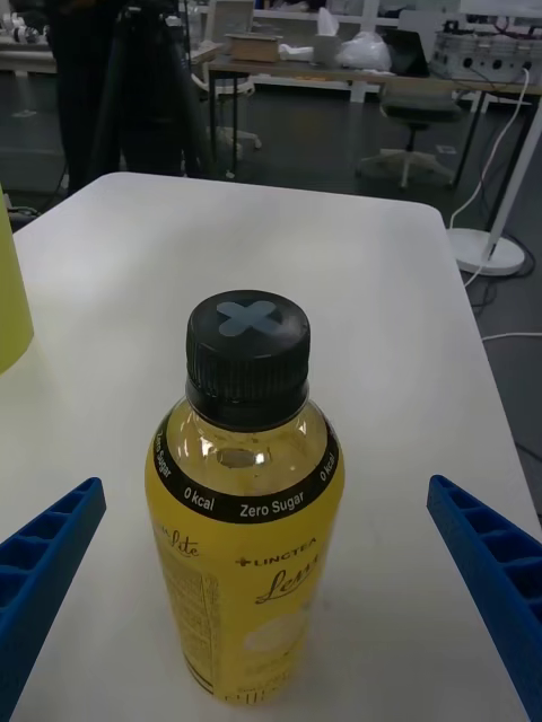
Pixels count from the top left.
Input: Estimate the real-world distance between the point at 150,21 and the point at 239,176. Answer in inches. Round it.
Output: They're about 86 in apart.
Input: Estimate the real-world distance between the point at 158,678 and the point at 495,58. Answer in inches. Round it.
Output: They're about 103 in apart.
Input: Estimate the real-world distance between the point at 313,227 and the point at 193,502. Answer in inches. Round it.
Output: They're about 24 in apart.
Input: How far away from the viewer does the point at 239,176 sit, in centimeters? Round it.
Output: Approximately 319 cm.
